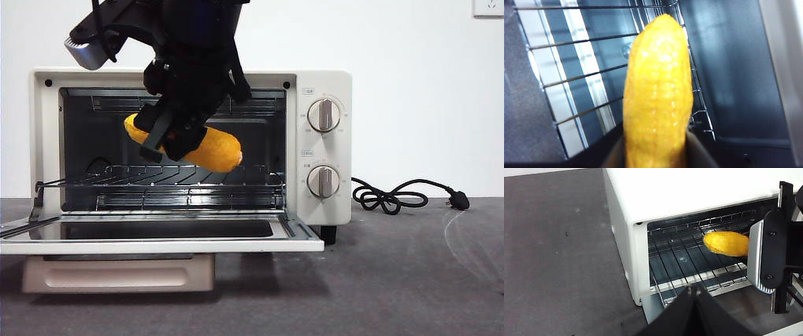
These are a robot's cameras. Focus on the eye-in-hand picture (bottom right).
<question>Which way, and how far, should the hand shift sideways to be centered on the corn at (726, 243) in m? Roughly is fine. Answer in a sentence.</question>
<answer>Laterally, the corn at (726, 243) lies away from the gripper tips by 0.04 m to the right.</answer>
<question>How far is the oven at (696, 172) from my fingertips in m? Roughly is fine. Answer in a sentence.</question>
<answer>From the fingertips, the distance to the oven at (696, 172) comes to 0.33 m.</answer>
